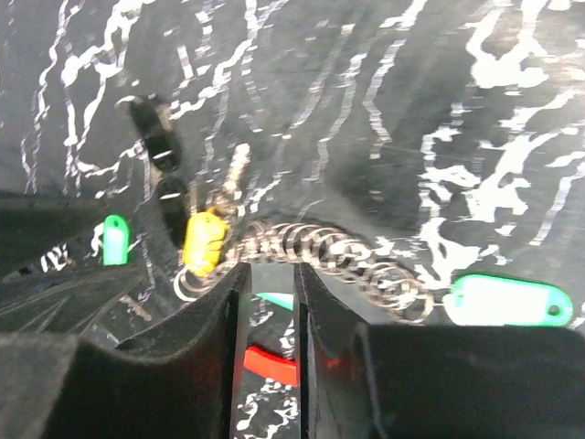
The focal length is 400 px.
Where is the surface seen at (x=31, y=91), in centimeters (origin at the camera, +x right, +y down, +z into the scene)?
(-18.9, -9.2, 28.4)

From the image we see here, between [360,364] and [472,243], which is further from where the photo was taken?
[472,243]

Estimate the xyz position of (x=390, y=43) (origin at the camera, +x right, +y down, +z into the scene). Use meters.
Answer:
(0.043, -0.077, 0.173)

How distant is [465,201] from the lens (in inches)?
7.08

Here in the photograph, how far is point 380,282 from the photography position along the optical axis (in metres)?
0.210

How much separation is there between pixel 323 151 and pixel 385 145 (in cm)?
3.2

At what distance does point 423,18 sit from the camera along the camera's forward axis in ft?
0.543

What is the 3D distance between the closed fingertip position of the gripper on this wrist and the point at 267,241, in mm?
85

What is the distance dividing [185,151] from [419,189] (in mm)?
138

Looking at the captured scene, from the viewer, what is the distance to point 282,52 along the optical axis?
0.642 ft

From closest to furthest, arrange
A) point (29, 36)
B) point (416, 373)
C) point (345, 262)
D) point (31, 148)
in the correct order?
1. point (416, 373)
2. point (345, 262)
3. point (29, 36)
4. point (31, 148)

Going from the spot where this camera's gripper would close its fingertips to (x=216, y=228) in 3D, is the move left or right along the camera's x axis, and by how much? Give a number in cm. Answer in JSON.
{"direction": "left", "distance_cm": 3.7}

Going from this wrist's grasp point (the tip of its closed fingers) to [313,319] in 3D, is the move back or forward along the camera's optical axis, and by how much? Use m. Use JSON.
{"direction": "back", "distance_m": 0.061}

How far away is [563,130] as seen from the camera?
156 mm

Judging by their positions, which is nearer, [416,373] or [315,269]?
[416,373]

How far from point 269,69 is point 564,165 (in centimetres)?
14.0

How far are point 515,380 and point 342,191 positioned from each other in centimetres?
17.5

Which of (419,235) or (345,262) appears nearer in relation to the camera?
(419,235)

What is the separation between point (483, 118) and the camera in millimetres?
167

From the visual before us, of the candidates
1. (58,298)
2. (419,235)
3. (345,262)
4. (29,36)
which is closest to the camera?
(58,298)

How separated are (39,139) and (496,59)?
0.306 m

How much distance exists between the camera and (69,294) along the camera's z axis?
0.552ft

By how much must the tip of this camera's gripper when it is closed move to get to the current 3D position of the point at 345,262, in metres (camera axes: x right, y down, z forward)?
(0.038, 0.004, 0.067)

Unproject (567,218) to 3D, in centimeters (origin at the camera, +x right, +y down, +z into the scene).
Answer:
(11.5, -0.1, 16.5)

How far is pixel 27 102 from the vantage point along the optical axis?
289 millimetres

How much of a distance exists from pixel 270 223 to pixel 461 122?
113 mm

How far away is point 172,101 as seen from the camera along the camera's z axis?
0.233 m
